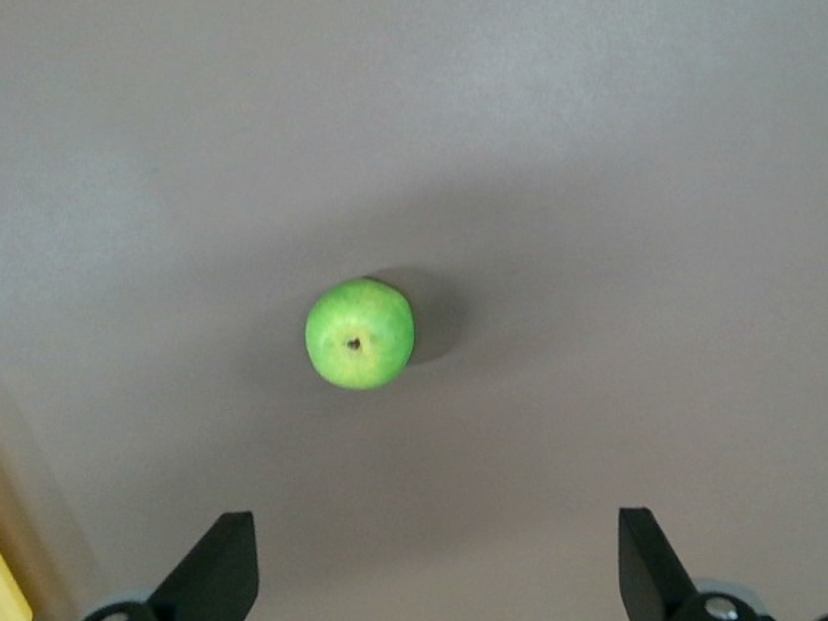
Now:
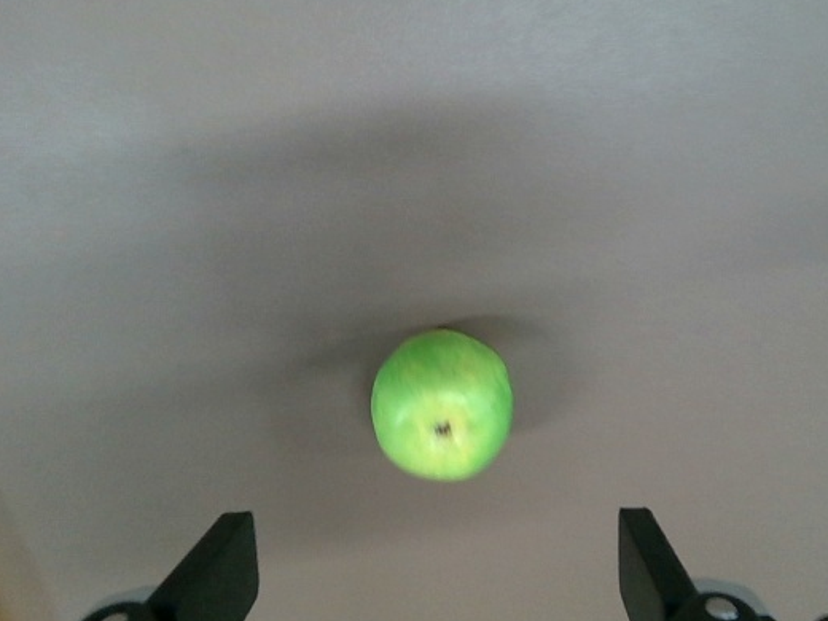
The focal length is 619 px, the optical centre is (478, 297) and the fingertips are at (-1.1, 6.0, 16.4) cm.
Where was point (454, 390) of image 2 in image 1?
[357, 313]
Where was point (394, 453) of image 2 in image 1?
[323, 369]
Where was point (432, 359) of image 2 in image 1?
[342, 294]
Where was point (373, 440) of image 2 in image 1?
[312, 367]
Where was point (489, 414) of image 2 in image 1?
[387, 329]
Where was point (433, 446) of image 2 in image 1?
[348, 357]
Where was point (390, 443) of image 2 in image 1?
[319, 361]
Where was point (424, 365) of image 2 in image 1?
[336, 298]
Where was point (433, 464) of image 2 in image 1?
[351, 371]
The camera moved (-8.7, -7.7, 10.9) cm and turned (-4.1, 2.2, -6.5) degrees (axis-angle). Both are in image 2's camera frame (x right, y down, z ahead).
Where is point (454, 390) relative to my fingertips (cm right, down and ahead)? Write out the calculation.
Same point in image 1: (357, 313)
Lens distortion: small
Without the rotation = (357, 313) rotated by (4.1, -2.2, 6.5) degrees = (333, 253)
Parallax in y = 253 - 390 = -137 px
Pixels from centre = 253 - 297 = -44 px
Depth = (focal length * move down - pixels from centre * move ahead) / parallax = (619 * (-7.7) - (-44) * 10.9) / (-137) = (-4766.3 - (-479.6)) / (-137) = -4286.7 / (-137) = 31.3 cm
Right of the camera = (x - centre x) * depth / focal length = (454 - 478) * 31.3 / 619 = -1.2 cm
Down from the camera = (y - centre y) * depth / focal length = (390 - 297) * 31.3 / 619 = 4.7 cm
Offset = (right, down, depth) - fingertips = (-1.2, 4.7, 31.3) - (-1.1, 6.0, 16.4) = (-0.1, -1.3, 14.9) cm
Between the fingers? no
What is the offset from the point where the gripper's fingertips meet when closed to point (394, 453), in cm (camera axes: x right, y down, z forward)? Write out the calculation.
Same point in image 1: (323, 369)
Lens distortion: small
Without the rotation = (323, 369) rotated by (4.1, -2.2, 6.5) degrees = (294, 306)
Parallax in y = 306 - 453 = -147 px
Pixels from centre = 306 - 297 = 9 px
Depth = (focal length * move down - pixels from centre * move ahead) / parallax = (619 * (-7.7) - 9 * 10.9) / (-147) = (-4766.3 - 98.1) / (-147) = -4864.4 / (-147) = 33.1 cm
Right of the camera = (x - centre x) * depth / focal length = (394 - 478) * 33.1 / 619 = -4.5 cm
Down from the camera = (y - centre y) * depth / focal length = (453 - 297) * 33.1 / 619 = 8.3 cm
Offset = (right, down, depth) - fingertips = (-4.5, 8.3, 33.1) - (-1.1, 6.0, 16.4) = (-3.4, 2.3, 16.7) cm
Between the fingers? no
